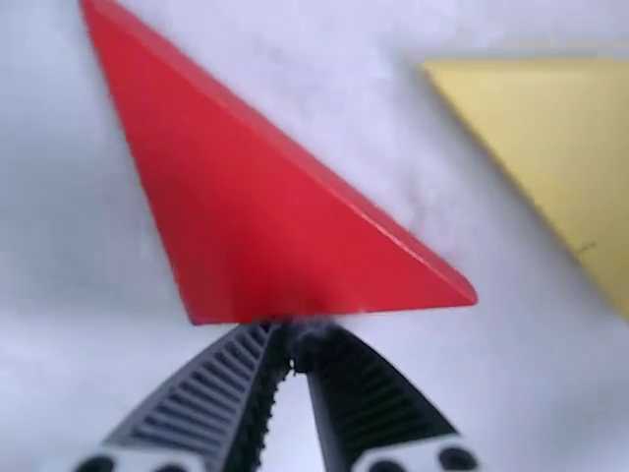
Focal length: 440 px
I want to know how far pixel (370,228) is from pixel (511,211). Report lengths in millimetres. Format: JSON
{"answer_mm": 34}
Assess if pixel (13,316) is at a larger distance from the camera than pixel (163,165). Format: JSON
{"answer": true}
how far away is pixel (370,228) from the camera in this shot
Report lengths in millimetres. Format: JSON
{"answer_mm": 102}
